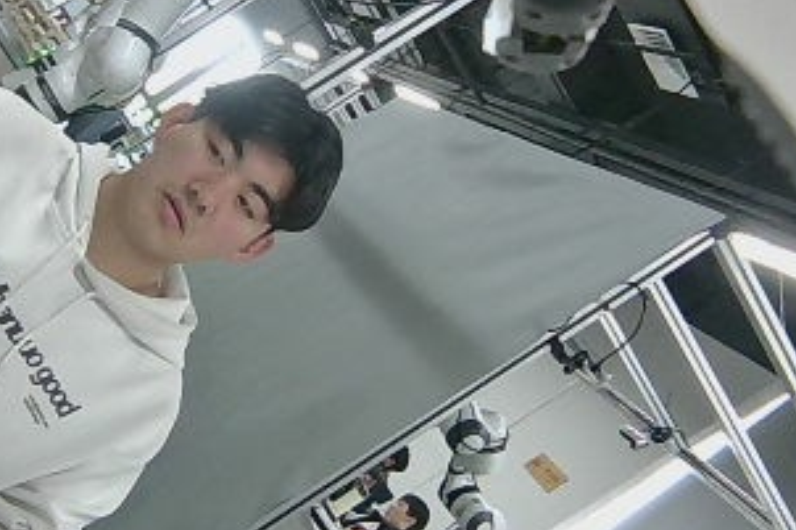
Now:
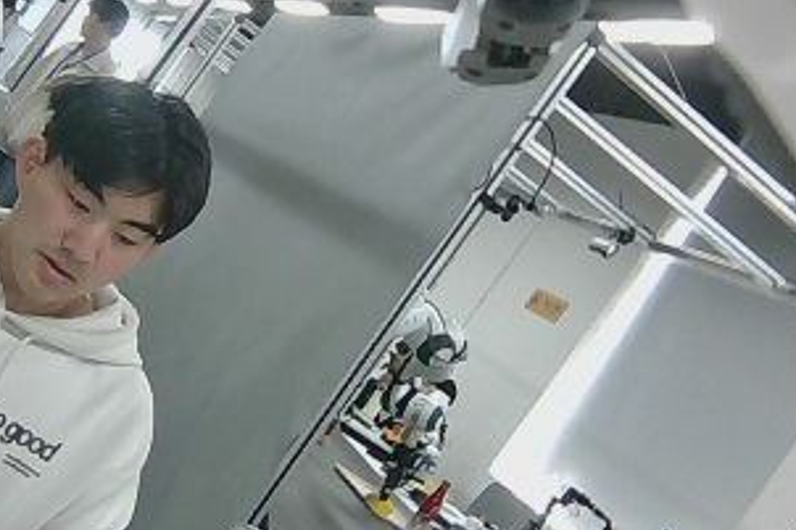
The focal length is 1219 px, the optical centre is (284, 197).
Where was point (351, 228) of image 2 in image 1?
[409, 322]
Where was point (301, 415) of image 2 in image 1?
[298, 482]
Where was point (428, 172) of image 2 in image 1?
[503, 298]
